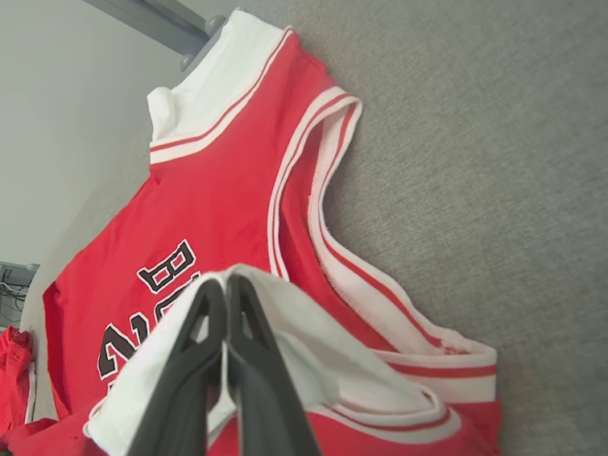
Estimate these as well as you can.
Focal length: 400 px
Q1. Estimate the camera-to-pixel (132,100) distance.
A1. The depth is 68.1 centimetres.

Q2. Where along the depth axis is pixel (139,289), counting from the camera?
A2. Somewhere near 31.1 centimetres.

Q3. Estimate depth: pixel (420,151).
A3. Looks like 19.1 centimetres.

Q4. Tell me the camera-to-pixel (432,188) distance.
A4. The camera is 18.4 centimetres from pixel (432,188).

